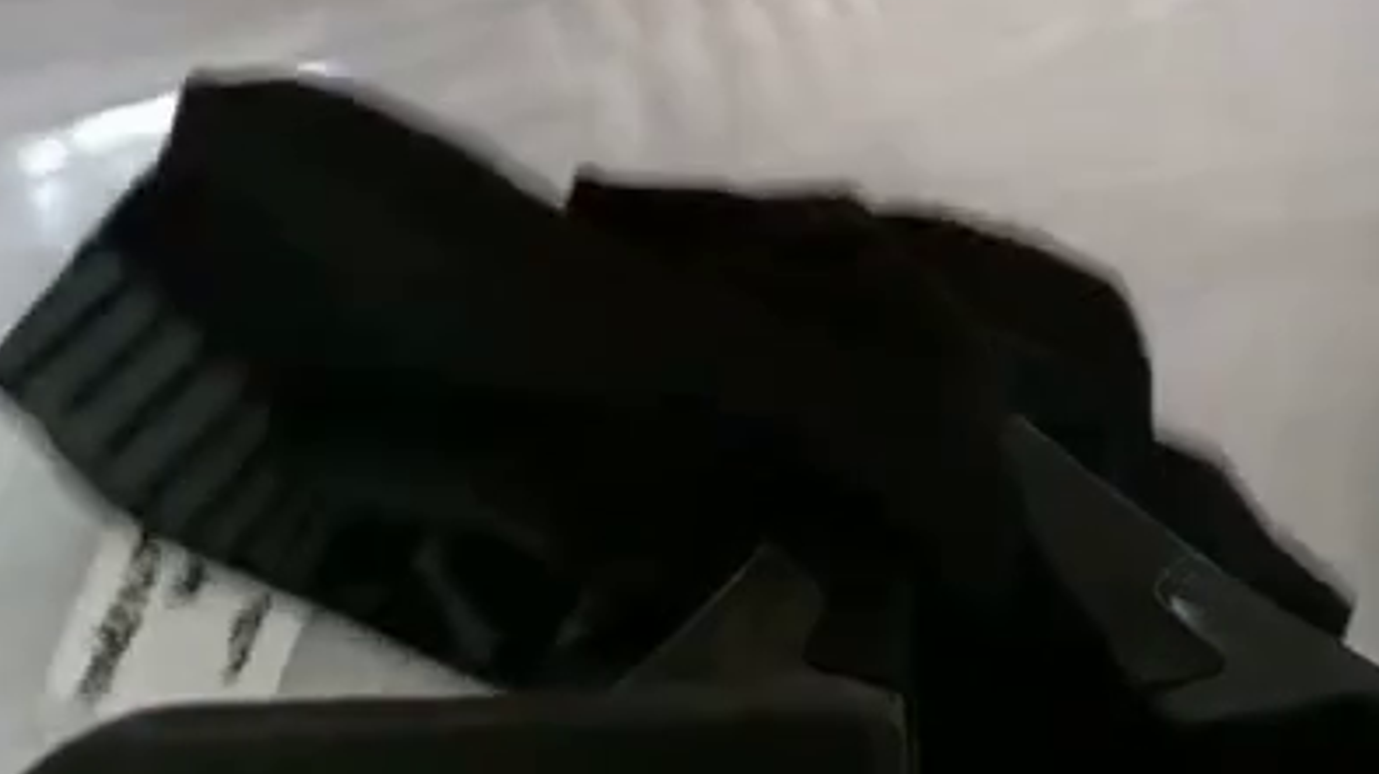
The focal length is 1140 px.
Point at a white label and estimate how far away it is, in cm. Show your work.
Location: (180, 632)
Edges: (78, 604), (274, 687)
Size in pixels = √((274 - 78)² + (687 - 604)²) = 213 px
Physical size ≈ 3.5 cm
Depth = focal length · physical size / size in pixels = 1140 · 3.5 / 213 = 18.7 cm
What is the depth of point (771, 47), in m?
0.252
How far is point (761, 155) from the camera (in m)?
0.250
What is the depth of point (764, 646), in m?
0.063
